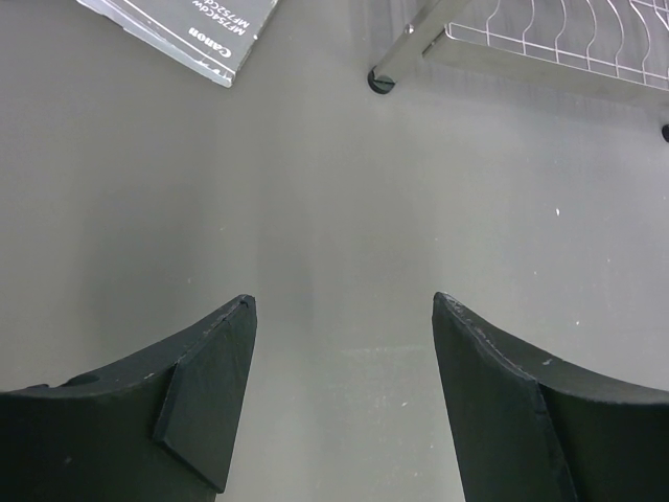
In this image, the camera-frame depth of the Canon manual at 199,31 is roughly 28.4cm.
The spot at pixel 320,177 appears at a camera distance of 31.2cm.
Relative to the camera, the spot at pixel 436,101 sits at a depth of 36.3cm.
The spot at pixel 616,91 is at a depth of 35.6cm.
